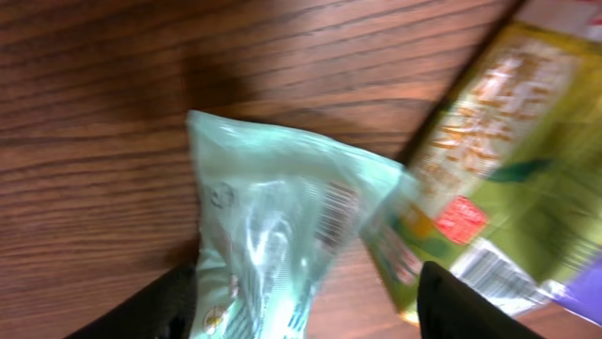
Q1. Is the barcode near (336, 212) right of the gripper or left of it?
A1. right

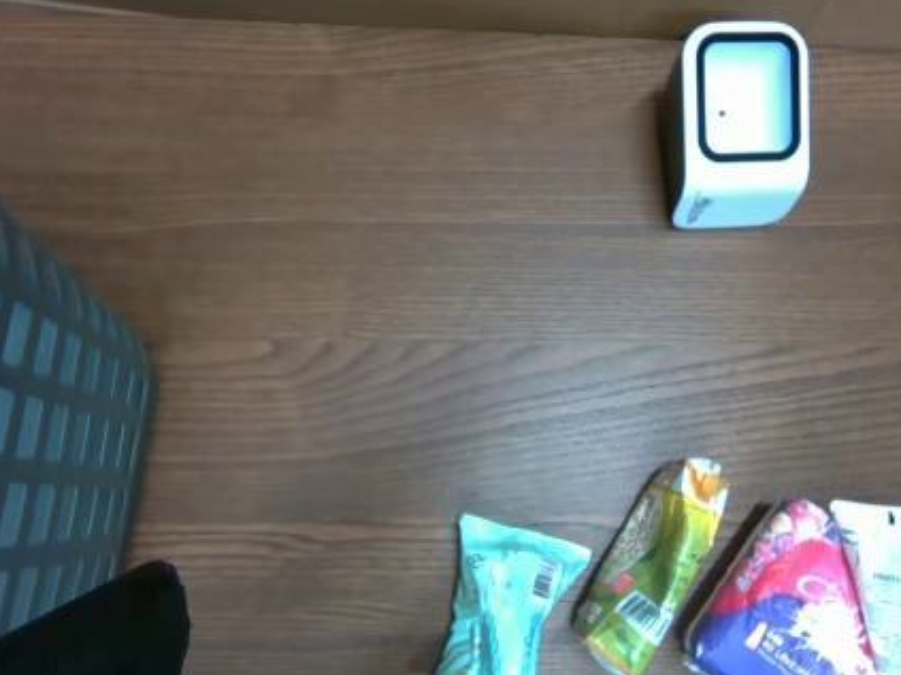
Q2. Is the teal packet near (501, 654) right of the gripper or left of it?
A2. left

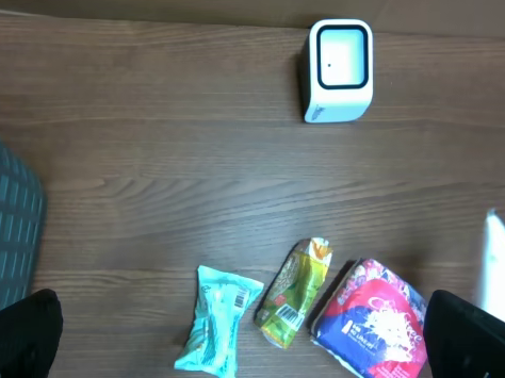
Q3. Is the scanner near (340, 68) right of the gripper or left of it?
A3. right

